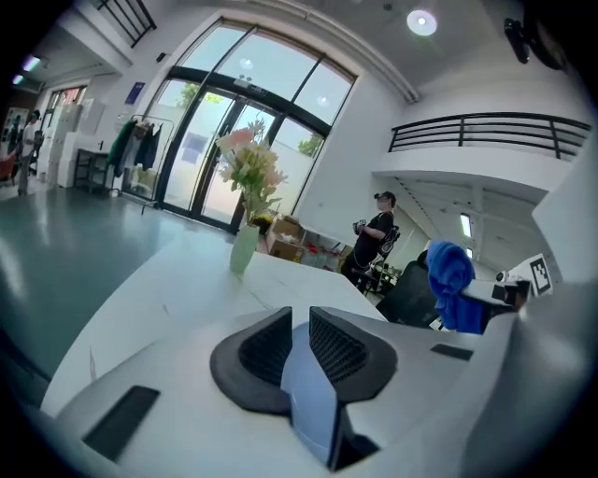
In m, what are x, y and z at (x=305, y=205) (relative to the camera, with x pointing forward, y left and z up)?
(2.501, -0.107, 0.579)

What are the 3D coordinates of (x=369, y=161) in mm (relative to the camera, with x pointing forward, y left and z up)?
(2543, -1462, 1601)

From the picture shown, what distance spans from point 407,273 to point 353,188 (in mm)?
2123

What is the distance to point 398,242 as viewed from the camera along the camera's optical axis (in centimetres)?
375.1

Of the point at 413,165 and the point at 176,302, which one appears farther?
the point at 413,165

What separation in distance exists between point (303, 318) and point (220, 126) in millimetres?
2933

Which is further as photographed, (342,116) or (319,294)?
(342,116)

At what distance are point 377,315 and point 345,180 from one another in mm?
2604

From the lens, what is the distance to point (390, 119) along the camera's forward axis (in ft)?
7.59

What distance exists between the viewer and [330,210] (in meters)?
2.65

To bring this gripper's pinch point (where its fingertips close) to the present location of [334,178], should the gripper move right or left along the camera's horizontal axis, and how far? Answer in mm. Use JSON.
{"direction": "right", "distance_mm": 643}

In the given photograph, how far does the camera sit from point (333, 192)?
8.376 feet

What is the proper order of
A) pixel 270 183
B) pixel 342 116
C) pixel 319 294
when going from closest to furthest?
pixel 270 183
pixel 319 294
pixel 342 116

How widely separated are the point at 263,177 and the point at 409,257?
5639 mm

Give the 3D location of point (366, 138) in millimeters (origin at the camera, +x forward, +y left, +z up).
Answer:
(2369, -1379, 2032)

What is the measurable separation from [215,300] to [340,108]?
358.1 centimetres

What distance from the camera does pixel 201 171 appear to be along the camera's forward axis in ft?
6.56

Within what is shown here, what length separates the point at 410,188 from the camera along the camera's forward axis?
2784mm

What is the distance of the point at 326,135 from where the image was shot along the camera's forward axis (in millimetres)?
2401

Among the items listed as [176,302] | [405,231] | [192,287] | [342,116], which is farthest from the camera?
[405,231]

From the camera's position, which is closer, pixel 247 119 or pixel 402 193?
pixel 247 119

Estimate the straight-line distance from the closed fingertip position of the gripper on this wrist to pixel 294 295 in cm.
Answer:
27.7

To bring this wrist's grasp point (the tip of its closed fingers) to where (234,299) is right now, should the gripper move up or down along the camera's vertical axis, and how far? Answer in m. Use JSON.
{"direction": "down", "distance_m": 0.072}

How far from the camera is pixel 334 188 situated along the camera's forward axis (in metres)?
2.53

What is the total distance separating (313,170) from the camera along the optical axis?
8.144 feet

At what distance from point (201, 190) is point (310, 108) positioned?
256.4cm

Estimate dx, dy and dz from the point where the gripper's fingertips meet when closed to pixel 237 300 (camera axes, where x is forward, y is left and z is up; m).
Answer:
(0.152, 0.134, -0.075)
